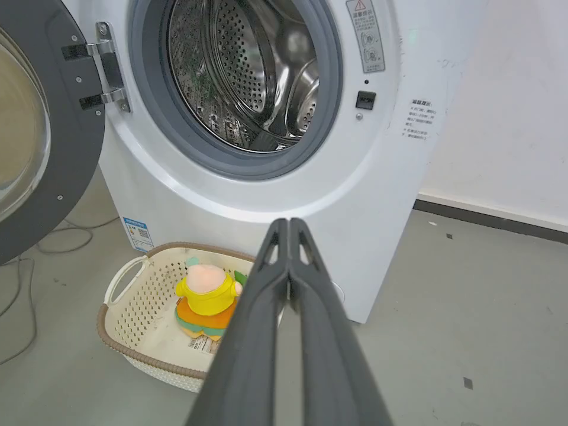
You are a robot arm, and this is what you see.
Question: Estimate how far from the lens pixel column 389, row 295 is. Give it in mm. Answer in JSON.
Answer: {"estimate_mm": 715}

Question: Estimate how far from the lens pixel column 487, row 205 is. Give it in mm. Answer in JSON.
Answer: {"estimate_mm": 893}

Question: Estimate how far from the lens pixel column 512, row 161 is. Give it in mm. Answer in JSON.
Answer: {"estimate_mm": 801}

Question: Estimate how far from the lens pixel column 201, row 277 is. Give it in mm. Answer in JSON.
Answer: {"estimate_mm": 551}

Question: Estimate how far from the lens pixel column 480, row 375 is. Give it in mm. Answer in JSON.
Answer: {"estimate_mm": 571}

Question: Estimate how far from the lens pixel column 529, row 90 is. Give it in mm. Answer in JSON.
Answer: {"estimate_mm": 697}

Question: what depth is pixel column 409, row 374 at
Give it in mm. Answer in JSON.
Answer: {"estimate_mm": 570}

